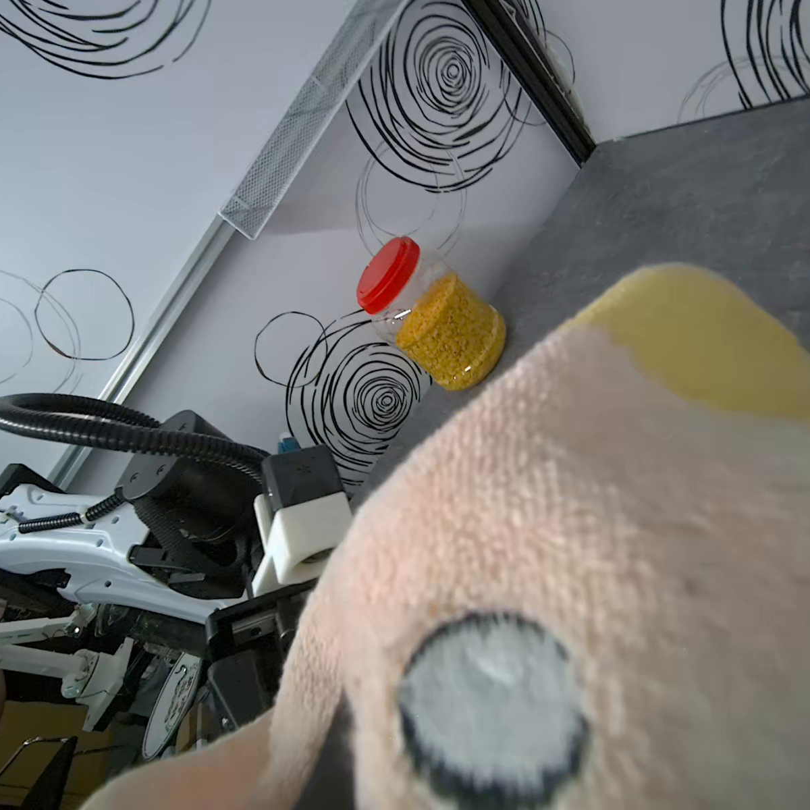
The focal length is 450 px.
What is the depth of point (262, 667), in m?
0.21
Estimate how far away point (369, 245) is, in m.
0.74
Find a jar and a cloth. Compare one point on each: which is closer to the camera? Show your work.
Jar: at (431, 316), depth ≈ 60.5 cm
Cloth: at (571, 541), depth ≈ 5.4 cm
Compare the depths: 5.4 < 60.5
Closer to the camera: cloth
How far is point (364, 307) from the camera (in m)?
0.60
